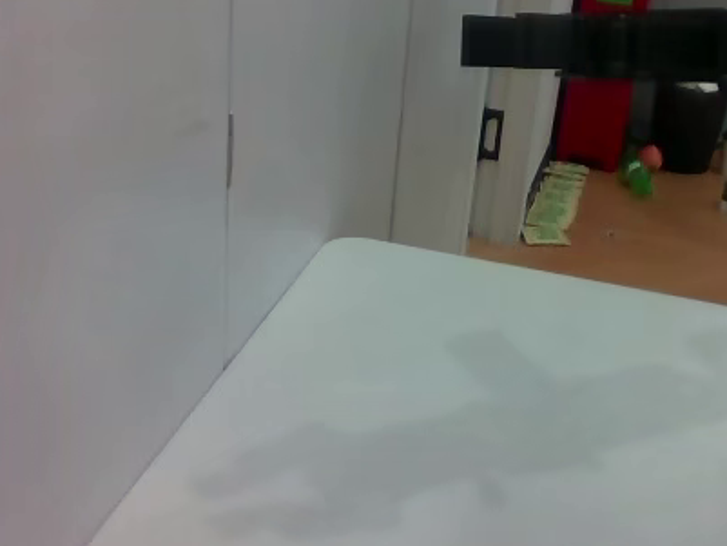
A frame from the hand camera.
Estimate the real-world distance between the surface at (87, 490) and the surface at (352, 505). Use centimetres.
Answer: 12.8 cm.
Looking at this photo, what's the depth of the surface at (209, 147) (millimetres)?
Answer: 574 mm.
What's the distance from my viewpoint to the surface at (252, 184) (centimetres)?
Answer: 64.4 cm.
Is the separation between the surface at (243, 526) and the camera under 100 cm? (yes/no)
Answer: Yes.
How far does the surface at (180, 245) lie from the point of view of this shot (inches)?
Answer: 22.0 in.
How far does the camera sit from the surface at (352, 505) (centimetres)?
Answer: 55.7 cm.
